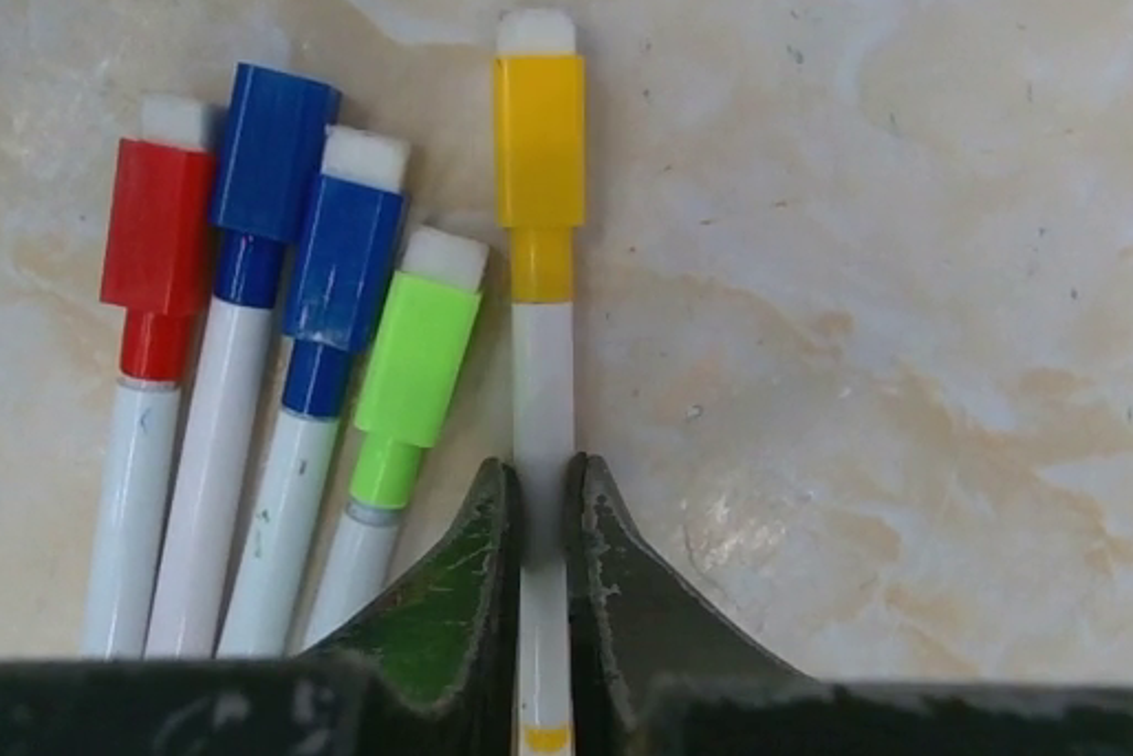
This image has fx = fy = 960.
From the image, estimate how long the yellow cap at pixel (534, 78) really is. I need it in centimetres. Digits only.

3.4

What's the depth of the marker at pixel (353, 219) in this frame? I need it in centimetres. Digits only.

13.2

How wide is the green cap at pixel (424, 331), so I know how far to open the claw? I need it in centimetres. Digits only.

1.2

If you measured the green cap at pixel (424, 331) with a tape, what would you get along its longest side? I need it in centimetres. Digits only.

3.5

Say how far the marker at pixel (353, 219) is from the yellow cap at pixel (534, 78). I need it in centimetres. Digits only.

3.2

